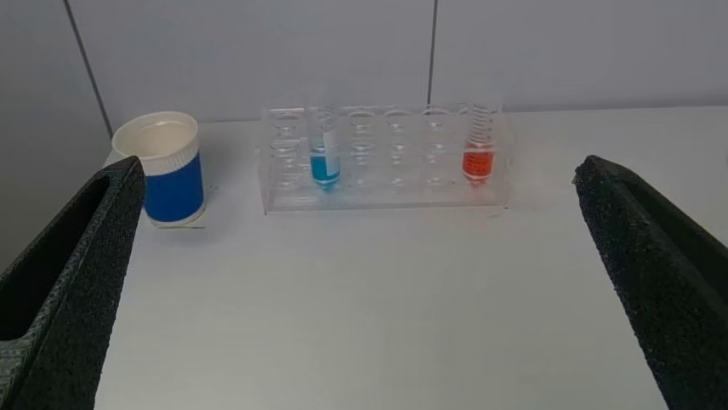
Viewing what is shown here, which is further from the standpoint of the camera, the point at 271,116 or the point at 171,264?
the point at 271,116

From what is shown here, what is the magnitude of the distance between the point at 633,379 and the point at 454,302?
0.439 feet

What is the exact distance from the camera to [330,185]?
556 mm

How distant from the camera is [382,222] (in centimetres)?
53.2

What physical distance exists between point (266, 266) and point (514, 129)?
0.34m

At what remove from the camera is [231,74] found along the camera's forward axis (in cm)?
64.4

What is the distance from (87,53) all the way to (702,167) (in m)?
0.69

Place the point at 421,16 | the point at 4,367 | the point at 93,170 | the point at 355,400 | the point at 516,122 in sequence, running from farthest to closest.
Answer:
the point at 93,170 > the point at 516,122 > the point at 421,16 > the point at 355,400 > the point at 4,367

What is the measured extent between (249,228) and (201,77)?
22.9 cm

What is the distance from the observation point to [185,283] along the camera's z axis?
0.47 m

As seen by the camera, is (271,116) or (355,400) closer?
(355,400)

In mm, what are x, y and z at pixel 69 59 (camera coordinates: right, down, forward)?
(-354, -175, 624)

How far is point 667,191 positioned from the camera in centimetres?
56.1

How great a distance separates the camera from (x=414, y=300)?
45.8cm

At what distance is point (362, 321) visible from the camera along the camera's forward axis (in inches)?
17.36

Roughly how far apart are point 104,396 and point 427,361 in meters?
0.24

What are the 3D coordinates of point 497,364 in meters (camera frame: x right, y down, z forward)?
(0.097, 0.116, 0.413)

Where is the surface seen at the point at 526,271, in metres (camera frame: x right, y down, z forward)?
(0.137, 0.057, 0.482)

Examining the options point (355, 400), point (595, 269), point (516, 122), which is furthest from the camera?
point (516, 122)

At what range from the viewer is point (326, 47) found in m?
0.62

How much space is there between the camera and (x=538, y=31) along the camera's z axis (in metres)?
0.63

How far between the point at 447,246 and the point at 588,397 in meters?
0.17

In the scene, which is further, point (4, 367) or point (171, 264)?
point (171, 264)
